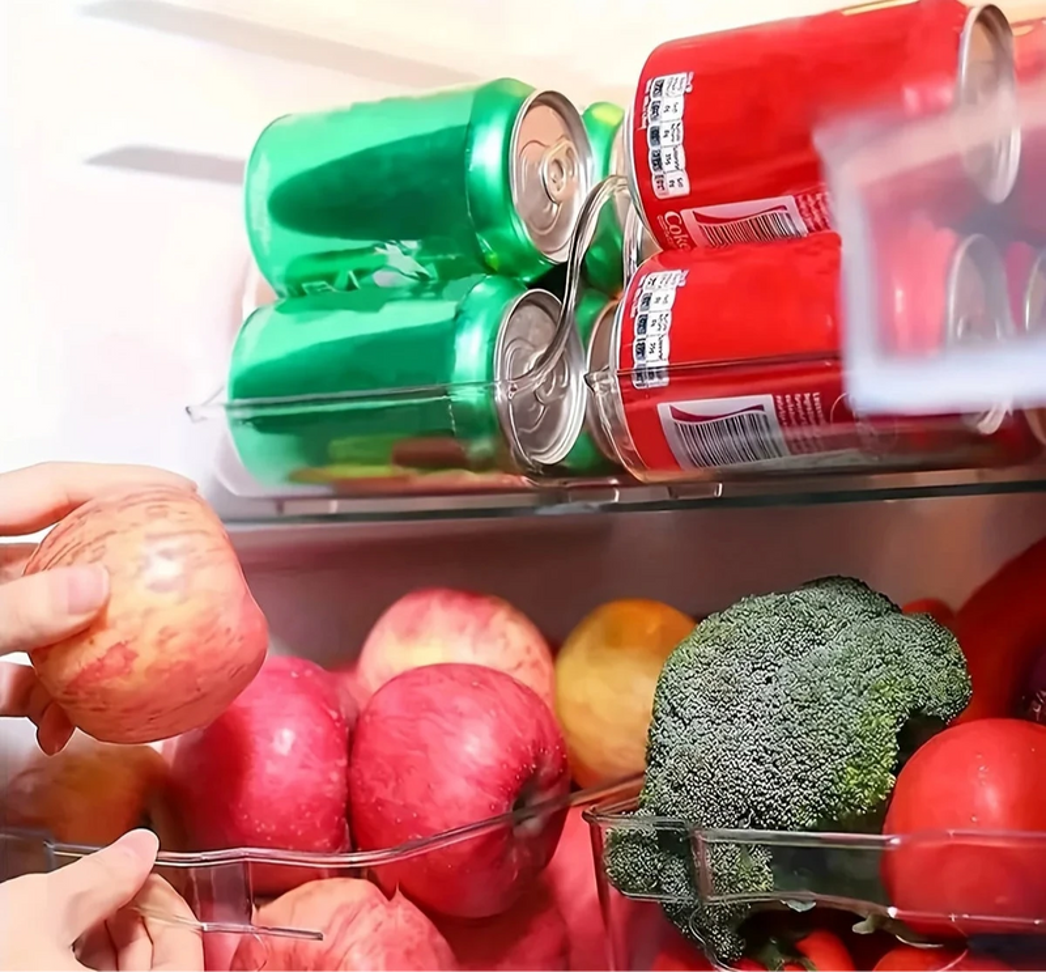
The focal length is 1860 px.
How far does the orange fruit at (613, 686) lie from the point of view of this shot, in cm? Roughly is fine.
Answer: approx. 61 cm
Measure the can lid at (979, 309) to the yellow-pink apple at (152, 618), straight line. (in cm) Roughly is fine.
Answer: approx. 24 cm
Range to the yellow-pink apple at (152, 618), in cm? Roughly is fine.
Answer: approx. 51 cm
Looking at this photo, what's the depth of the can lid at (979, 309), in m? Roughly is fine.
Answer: approx. 0.51 m
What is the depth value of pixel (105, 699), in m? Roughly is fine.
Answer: approx. 0.52 m
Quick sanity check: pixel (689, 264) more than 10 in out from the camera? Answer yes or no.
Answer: yes
